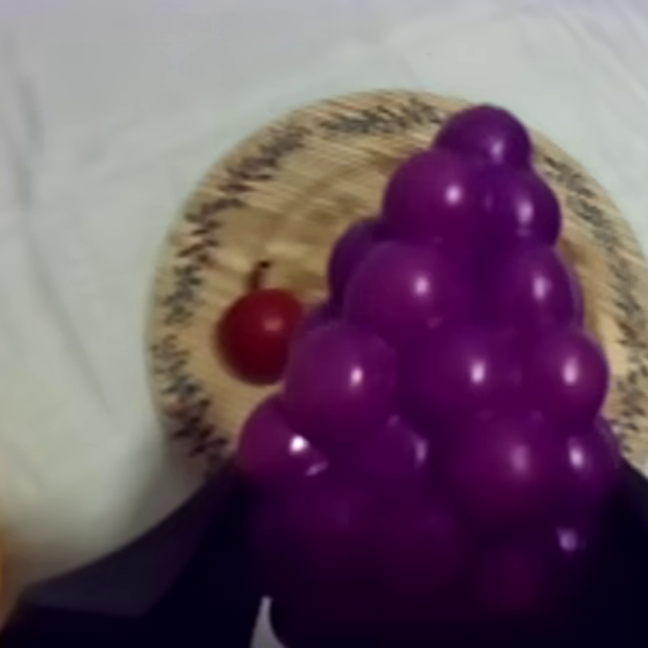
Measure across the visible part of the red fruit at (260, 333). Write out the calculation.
Physical span ≈ 5.4 cm
Endpoints: (234, 371), (290, 292)
Span in pixels = √((290 − 234)² + (371 − 292)²) = 97 px
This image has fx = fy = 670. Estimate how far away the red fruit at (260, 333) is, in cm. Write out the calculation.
Depth = focal length × physical span ÷ span in pixels = 670 × 5.4 ÷ 97 = 37.3 cm
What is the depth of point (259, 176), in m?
0.411
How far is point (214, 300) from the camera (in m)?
0.386
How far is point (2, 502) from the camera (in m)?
0.334
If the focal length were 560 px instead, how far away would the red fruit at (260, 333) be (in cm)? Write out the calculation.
Depth = focal length × physical span ÷ span in pixels = 560 × 5.4 ÷ 97 = 31.2 cm
